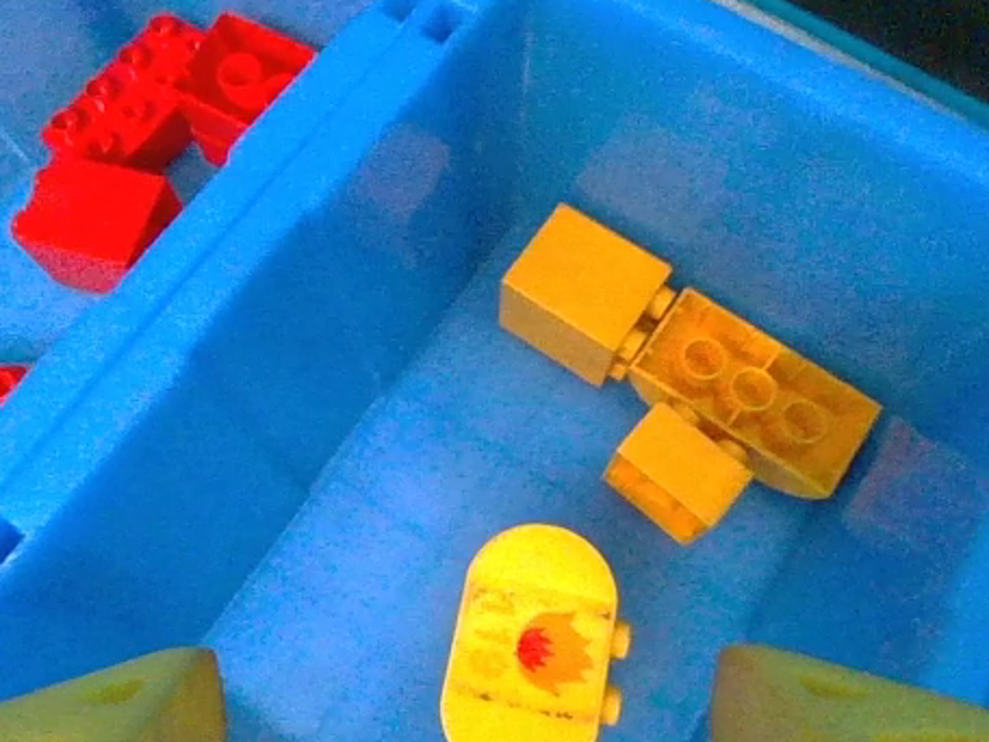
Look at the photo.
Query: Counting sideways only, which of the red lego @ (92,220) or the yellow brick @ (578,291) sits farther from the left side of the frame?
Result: the yellow brick
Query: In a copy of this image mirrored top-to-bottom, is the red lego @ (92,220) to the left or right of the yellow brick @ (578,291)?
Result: left
